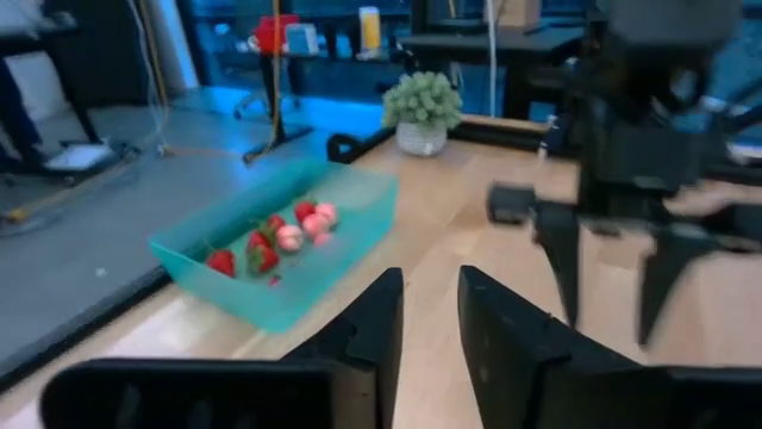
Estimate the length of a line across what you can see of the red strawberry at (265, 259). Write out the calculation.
Real size: about 3.4 cm
Endpoints: (248, 259), (278, 259)
Size in the image = 278 - 248 = 30 px
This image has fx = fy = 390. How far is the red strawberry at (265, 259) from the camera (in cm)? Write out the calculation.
Distance = focal length * real size / size in the image = 390 * 3.4 / 30 = 44.2 cm
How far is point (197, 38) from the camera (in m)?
4.352
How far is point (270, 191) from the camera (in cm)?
56.3
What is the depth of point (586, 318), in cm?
38.0
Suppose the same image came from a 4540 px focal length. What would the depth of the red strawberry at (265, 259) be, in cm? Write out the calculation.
Distance = focal length * real size / size in the image = 4540 * 3.4 / 30 = 514.5 cm
